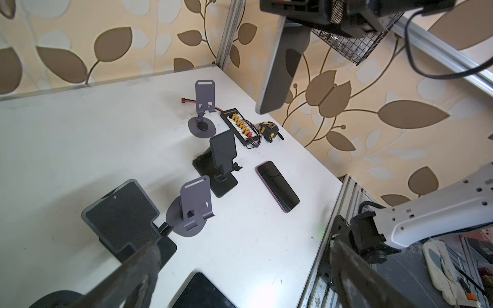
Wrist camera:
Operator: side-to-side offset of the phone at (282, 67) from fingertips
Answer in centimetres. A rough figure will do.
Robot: Maybe 5 centimeters to the right.
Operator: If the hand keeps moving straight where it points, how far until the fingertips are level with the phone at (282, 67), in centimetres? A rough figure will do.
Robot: Something like 17 centimeters.
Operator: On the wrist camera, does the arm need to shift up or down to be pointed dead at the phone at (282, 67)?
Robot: Needs to go up.
